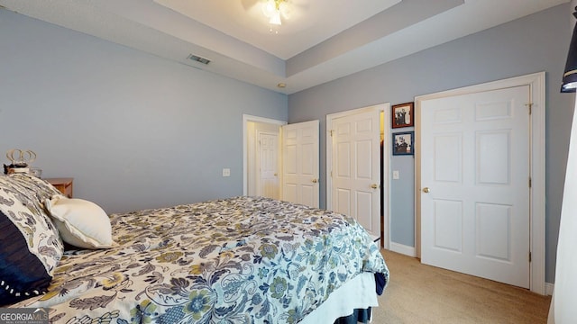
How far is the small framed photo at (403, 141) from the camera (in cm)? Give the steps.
Opposite edges: (402, 131), (402, 155)
Actual size ≈ 31.3 cm
Size in the image = 155 − 131 = 24 px
Focal length ≈ 210 px
Depth = focal length × actual size ÷ size in the image = 210 × 31.3 ÷ 24 = 273.9 cm
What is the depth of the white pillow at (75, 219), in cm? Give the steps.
Opposite edges: (45, 200), (116, 244)
Actual size ≈ 39.7 cm
Size in the image = √((116 − 45)² + (244 − 200)²) = 84 px
Depth = focal length × actual size ÷ size in the image = 210 × 39.7 ÷ 84 = 99.2 cm
